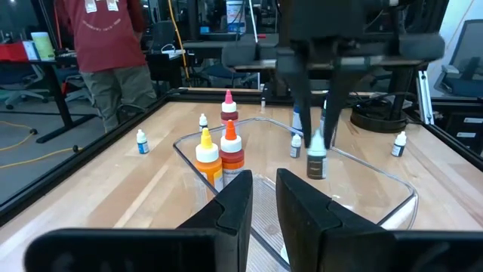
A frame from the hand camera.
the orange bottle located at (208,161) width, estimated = 1.2 inches
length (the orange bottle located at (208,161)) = 2.8 inches
